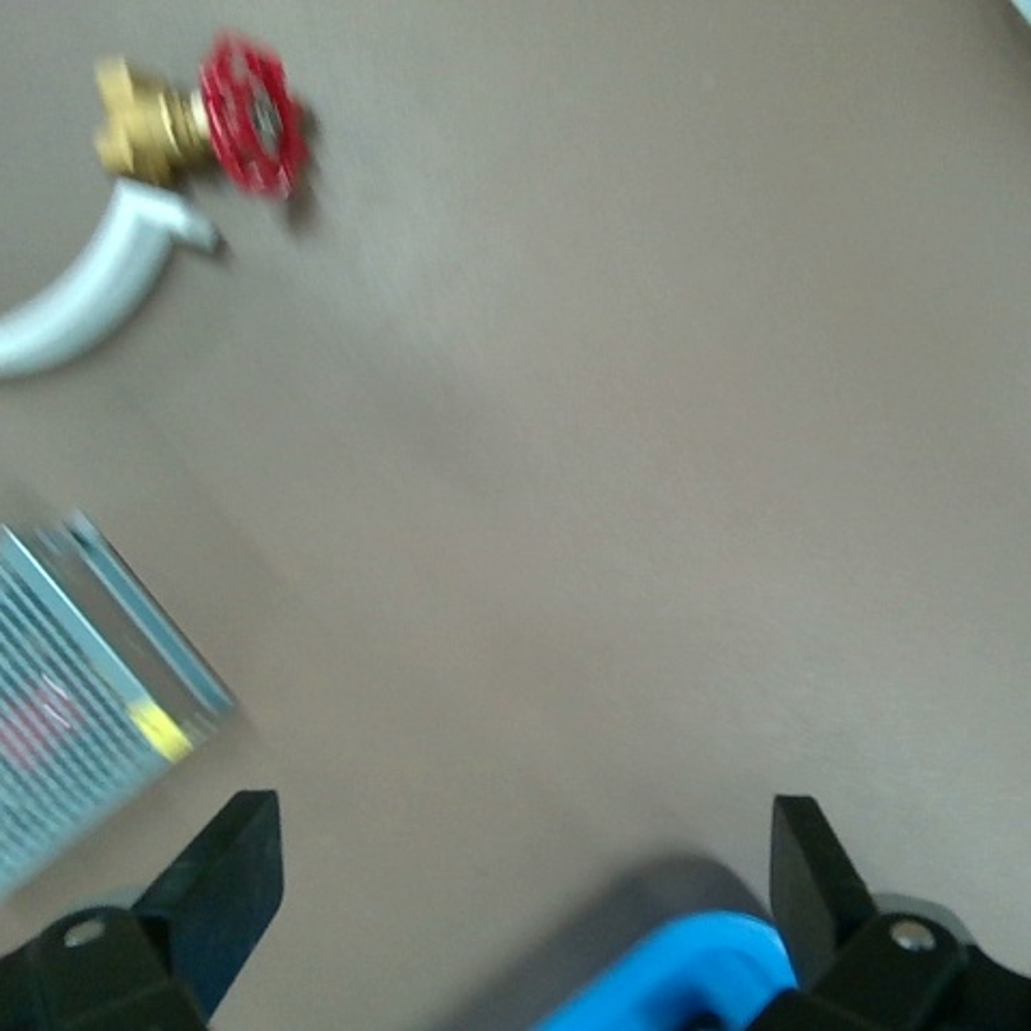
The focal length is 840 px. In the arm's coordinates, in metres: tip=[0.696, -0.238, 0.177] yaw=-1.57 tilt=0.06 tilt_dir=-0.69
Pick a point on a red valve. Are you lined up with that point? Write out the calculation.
Red valve: at (245, 112)
Going straight down, the gripper lands at: (538, 657)
Offset right in the picture: about -0.096 m
Offset up in the picture: about 0.202 m
Picture right, in the arm's axes = (cos(yaw), sin(yaw)) = (cos(-1.57), sin(-1.57)) = (0.001, -1.000)
Picture up, in the arm's axes = (-sin(yaw), cos(yaw)) = (1.000, 0.001)
Move = offset right * picture right + offset up * picture up = -0.096 * (0.001, -1.000) + 0.202 * (1.000, 0.001) = (0.202, 0.096) m
Goal = tip + move = (0.696, -0.238) + (0.202, 0.096) = (0.898, -0.142) m
Distance to move = sqrt(0.202^2 + 0.096^2) = 0.224 m
Lined up (within 0.02 m)? 0.224 >= 0.02, so no
